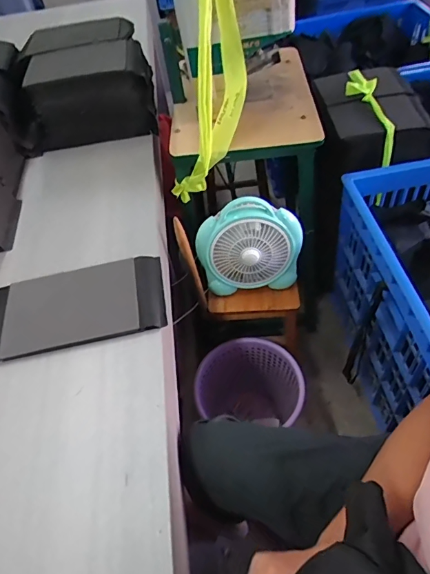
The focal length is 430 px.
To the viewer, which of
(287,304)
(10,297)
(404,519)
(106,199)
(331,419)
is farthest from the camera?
(331,419)

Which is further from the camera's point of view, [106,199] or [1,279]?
[106,199]

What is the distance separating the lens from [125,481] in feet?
1.74

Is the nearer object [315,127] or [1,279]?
[1,279]

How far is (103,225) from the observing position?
0.85 metres

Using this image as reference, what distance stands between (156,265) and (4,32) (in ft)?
4.51

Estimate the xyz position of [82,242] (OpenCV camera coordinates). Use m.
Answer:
(-0.257, -0.086, 0.827)

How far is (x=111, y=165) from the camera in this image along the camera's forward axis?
2.999 ft

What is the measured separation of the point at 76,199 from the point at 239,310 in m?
0.45

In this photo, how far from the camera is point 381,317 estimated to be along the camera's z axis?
1006 mm

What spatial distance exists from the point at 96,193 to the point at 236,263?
344 mm

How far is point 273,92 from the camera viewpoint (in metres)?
1.03

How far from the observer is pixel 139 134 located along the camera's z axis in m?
1.00

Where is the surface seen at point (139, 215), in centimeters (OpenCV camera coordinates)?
(-15.1, -14.2, 85.3)

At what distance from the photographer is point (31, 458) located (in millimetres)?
555

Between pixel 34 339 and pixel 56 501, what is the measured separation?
24.0 centimetres

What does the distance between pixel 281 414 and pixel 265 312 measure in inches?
15.58

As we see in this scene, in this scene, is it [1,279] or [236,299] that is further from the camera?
[236,299]

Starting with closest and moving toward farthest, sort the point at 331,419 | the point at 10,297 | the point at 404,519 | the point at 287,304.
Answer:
the point at 404,519 < the point at 10,297 < the point at 287,304 < the point at 331,419

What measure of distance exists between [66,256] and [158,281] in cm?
21.8

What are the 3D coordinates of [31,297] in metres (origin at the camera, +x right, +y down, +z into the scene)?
(-0.298, 0.016, 0.695)

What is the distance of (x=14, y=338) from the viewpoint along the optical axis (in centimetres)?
66.1

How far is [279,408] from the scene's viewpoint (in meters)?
1.26
